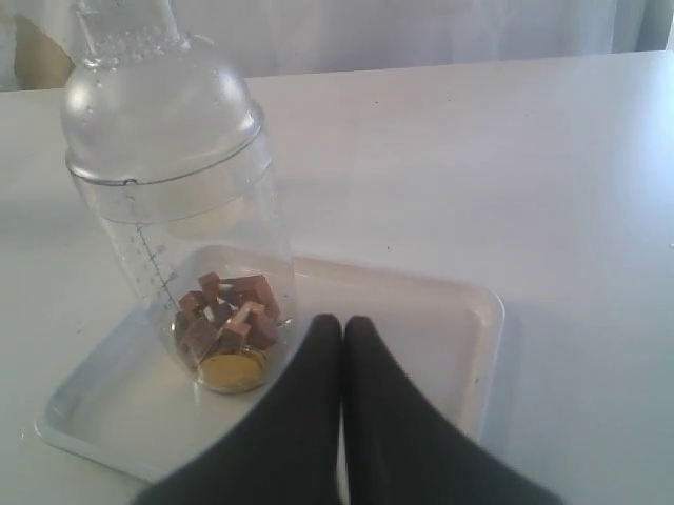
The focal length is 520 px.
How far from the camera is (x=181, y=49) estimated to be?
20.5cm

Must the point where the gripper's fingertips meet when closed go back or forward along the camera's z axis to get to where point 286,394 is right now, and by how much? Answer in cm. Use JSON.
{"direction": "back", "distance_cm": 3.6}

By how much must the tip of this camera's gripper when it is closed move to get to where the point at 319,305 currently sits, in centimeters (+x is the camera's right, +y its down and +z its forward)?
(-1.2, 1.8, 23.2)

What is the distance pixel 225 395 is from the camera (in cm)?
30.3

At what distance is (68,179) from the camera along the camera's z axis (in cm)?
55.3

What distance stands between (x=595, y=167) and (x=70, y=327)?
43.8 centimetres

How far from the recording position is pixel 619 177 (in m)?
0.438

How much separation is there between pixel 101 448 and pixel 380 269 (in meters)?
0.203

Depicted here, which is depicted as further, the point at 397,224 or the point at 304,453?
the point at 397,224

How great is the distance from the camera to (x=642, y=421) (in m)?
0.261

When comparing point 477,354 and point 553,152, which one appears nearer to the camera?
point 477,354

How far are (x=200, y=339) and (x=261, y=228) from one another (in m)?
0.074

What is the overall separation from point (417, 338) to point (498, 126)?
0.998 ft

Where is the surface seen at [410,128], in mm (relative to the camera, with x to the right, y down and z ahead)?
(80, -109, 559)

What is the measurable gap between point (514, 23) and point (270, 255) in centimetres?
58.3

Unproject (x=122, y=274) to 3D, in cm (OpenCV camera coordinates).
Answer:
(-16.7, 3.4, 40.9)

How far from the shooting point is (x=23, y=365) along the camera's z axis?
34.2 centimetres

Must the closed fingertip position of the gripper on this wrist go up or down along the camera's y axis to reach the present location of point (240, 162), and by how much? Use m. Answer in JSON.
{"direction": "up", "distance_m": 0.063}

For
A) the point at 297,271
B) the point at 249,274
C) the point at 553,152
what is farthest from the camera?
the point at 553,152

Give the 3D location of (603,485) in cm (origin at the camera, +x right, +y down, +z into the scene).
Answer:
(12.2, 11.6, 23.8)

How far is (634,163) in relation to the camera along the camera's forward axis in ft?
1.484

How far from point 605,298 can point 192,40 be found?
0.284 meters

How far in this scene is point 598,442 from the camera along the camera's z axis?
25.5cm

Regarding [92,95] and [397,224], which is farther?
[397,224]

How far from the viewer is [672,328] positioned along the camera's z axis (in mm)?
305

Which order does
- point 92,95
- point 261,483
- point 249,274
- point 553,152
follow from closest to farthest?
point 261,483 < point 92,95 < point 249,274 < point 553,152

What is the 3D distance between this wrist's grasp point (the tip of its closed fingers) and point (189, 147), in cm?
12.5
